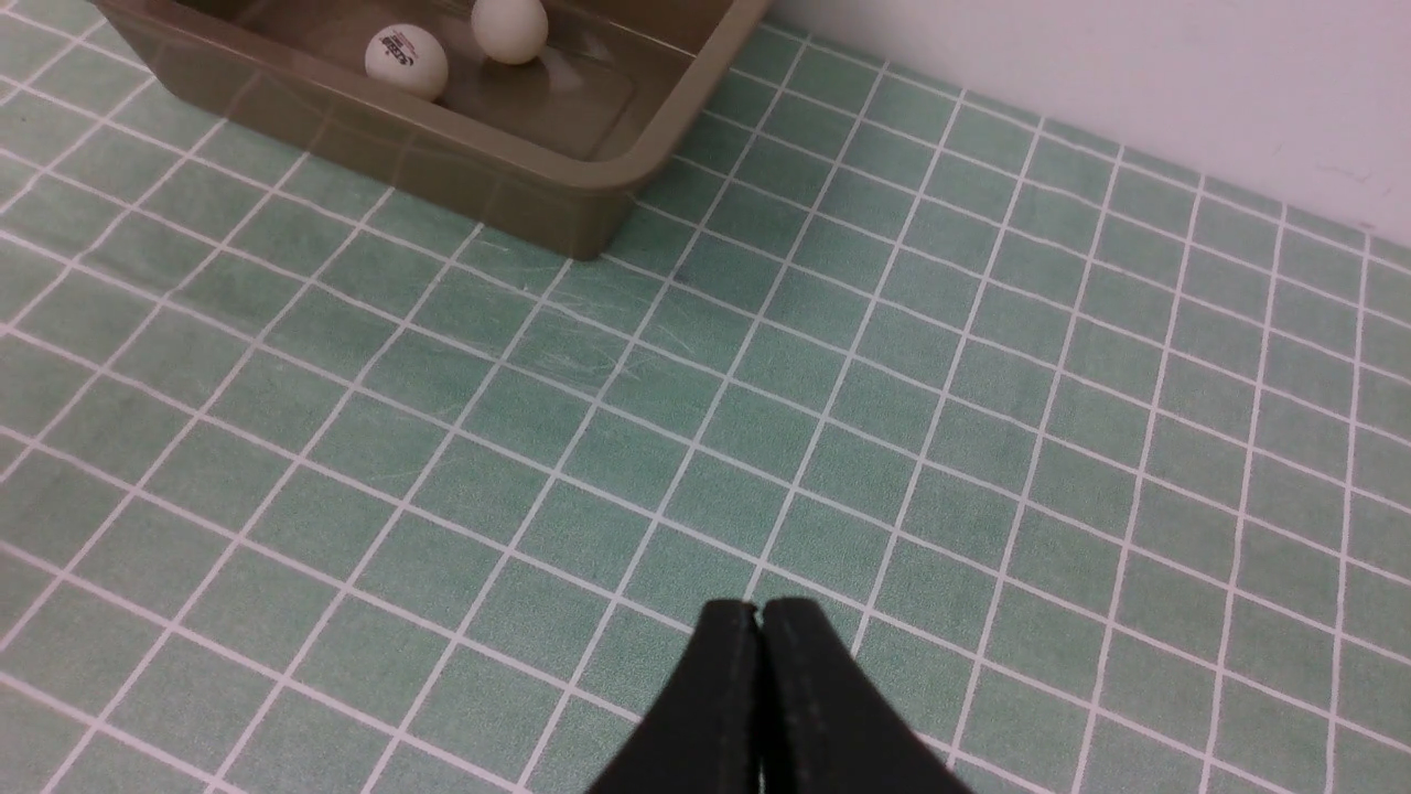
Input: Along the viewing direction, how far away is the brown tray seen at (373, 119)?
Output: 43.5 centimeters
